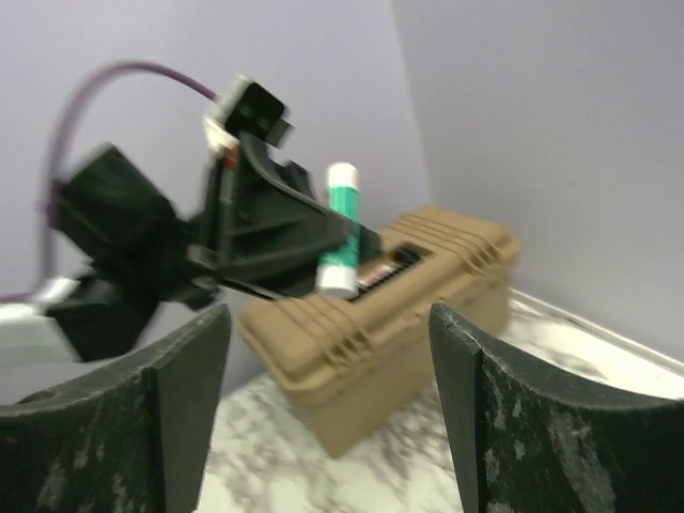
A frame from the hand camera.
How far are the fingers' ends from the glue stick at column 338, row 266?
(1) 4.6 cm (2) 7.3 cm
2
